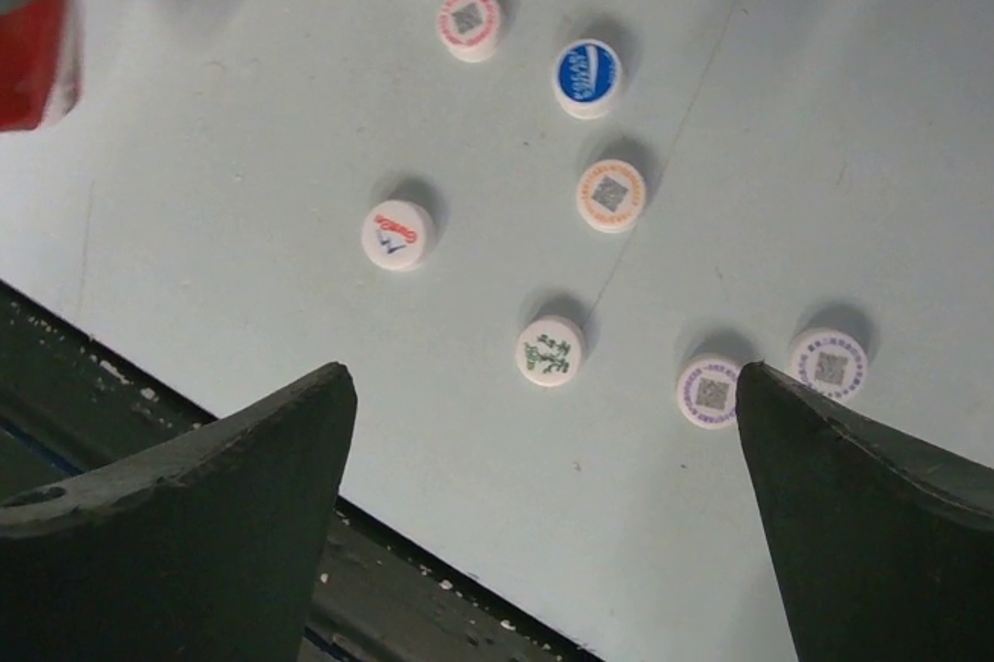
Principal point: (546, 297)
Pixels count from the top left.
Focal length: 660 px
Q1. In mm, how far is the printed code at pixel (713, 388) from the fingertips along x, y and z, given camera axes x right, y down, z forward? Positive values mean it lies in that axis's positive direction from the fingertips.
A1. (68, 19, 114)

